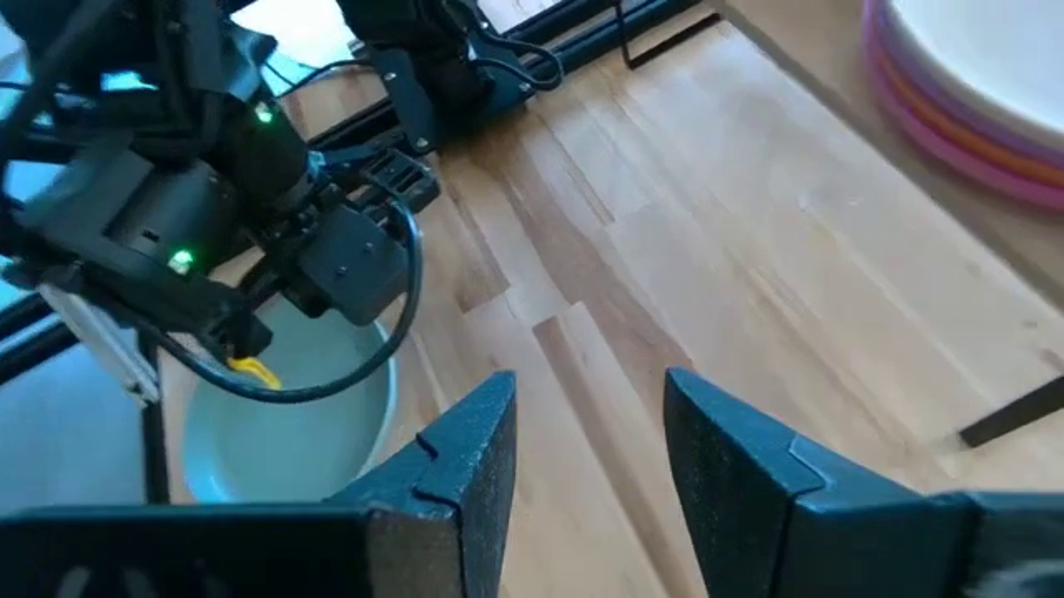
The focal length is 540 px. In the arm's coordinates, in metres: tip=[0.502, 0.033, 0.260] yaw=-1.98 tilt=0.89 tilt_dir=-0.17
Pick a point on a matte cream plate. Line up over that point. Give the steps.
Matte cream plate: at (985, 44)
Going straight down, the gripper lands at: (681, 525)
Error right in the image ≈ 0.151 m
Error up in the image ≈ 0.160 m
Image right, in the arm's axes = (cos(yaw), sin(yaw)) = (cos(-1.98), sin(-1.98)) = (-0.398, -0.917)
Image up, in the arm's axes = (-sin(yaw), cos(yaw)) = (0.917, -0.398)
Move = error right × image right + error up × image up = 0.151 × (-0.398, -0.917) + 0.160 × (0.917, -0.398) = (0.087, -0.202) m
Goal = tip + move = (0.502, 0.033) + (0.087, -0.202) = (0.589, -0.169) m
Distance to move = √(0.087² + (-0.202)²) = 0.220 m
Lined up to begin with (within 0.02 m)? 0.220 ≥ 0.02, so no
